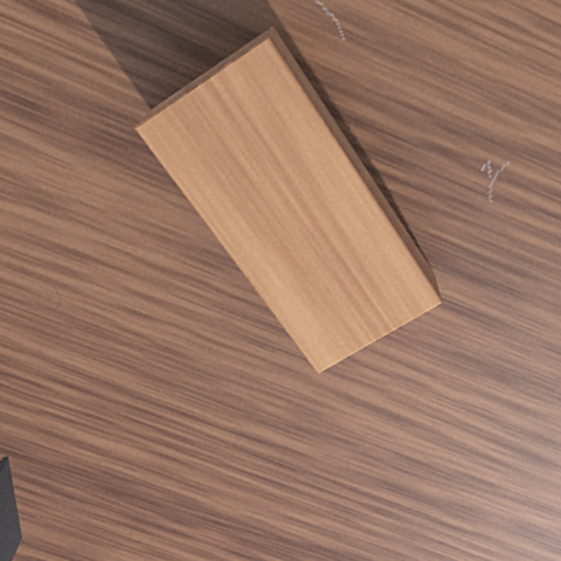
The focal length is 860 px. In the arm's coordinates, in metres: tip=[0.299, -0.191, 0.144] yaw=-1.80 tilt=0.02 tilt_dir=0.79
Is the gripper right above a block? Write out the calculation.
Block: at (291, 201)
Spot straight below the gripper: (314, 225)
Gap right in the image ≈ -0.006 m
Gap up in the image ≈ 0.007 m
Image right, in the arm's axes = (cos(yaw), sin(yaw)) = (cos(-1.80), sin(-1.80)) = (-0.227, -0.974)
Image up, in the arm's axes = (-sin(yaw), cos(yaw)) = (0.974, -0.227)
Move = gap right × image right + gap up × image up = -0.006 × (-0.227, -0.974) + 0.007 × (0.974, -0.227) = (0.008, 0.004) m
New position = tip + move = (0.299, -0.191) + (0.008, 0.004) = (0.307, -0.187) m
Length of the move = √(0.008² + 0.004²) = 0.009 m
Lined up (within 0.02 m)? 0.009 < 0.02, so yes
